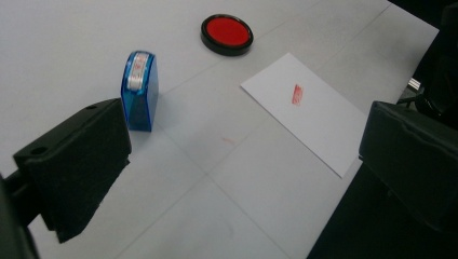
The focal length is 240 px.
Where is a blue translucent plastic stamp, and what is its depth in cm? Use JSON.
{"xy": [140, 87], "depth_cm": 17.6}
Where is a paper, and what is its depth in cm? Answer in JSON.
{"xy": [317, 114], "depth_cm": 27.7}
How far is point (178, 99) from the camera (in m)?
0.243
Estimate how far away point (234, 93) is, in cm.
26.5
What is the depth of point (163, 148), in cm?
21.2
